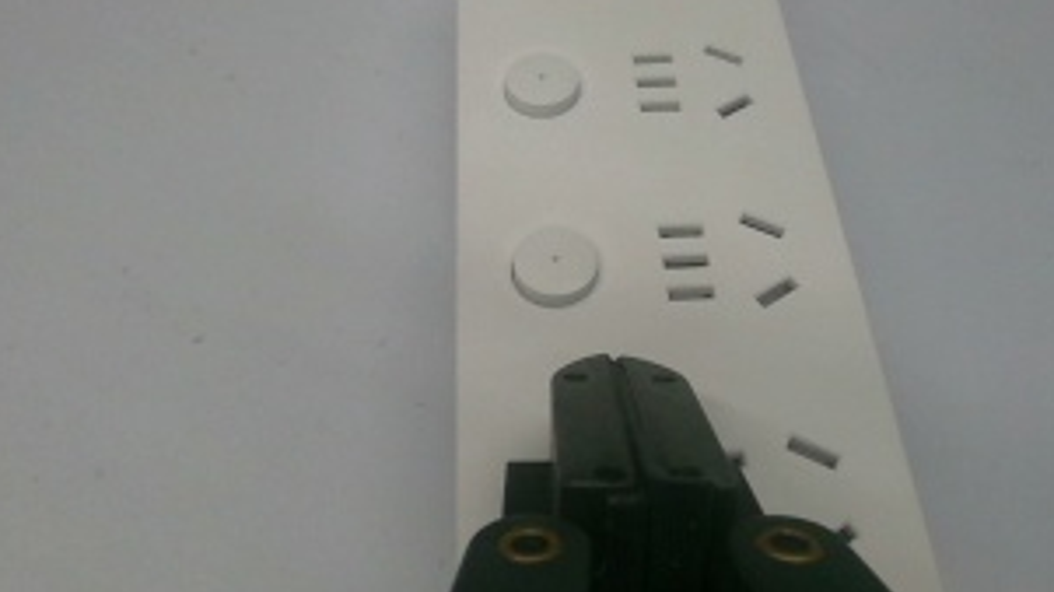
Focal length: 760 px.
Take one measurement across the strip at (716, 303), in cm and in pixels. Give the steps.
Physical span ≈ 6.9 cm
Endpoints: (456, 303), (863, 303)
Span in the image = 863 - 456 = 407 px
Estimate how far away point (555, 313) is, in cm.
12.3
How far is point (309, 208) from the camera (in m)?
0.182
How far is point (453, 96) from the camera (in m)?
0.199
